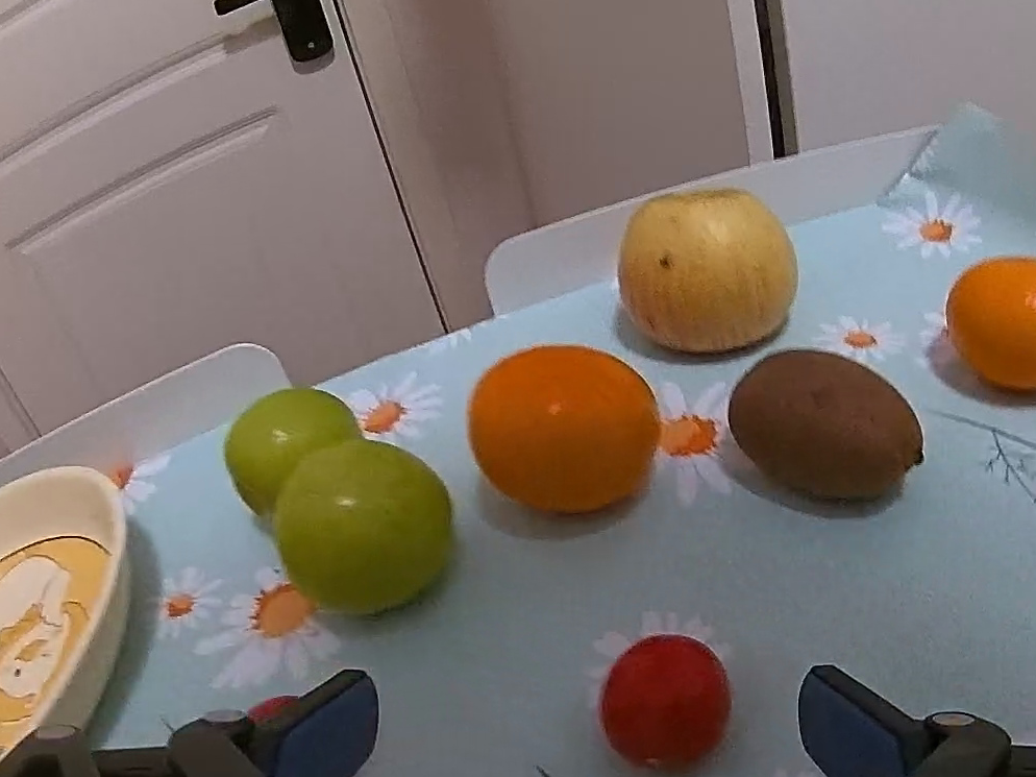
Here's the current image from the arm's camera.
[INFO] width of the red cherry tomato in scene: 1.2 inches.
